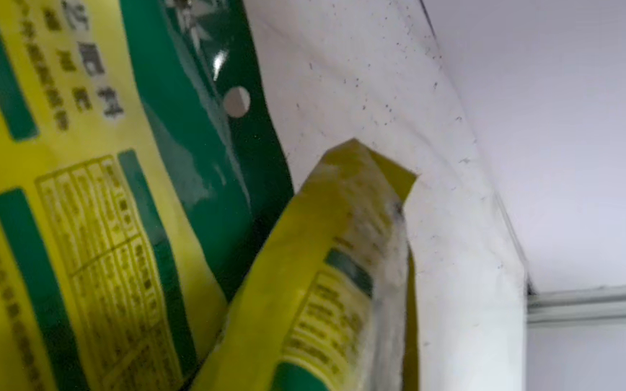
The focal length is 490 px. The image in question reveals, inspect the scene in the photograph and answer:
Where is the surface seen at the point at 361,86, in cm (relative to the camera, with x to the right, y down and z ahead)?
(2.5, -6.0, 32.3)

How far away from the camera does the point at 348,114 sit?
297mm

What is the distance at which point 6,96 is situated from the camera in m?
0.07

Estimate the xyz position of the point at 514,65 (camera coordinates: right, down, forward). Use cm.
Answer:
(16.3, -9.9, 48.8)

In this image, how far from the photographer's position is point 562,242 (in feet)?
2.05

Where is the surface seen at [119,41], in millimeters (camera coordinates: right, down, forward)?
(-37, -27, 91)

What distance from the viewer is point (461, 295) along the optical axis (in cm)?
43.5

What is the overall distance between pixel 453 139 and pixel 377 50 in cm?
15.9

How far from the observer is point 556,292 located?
68.7cm

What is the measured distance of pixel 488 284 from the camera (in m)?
0.52

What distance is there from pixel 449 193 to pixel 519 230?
213 mm

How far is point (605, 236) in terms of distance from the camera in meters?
0.61

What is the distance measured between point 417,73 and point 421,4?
7.3 centimetres

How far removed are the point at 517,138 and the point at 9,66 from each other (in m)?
0.53

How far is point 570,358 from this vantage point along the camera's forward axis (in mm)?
650

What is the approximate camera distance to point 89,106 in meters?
0.08
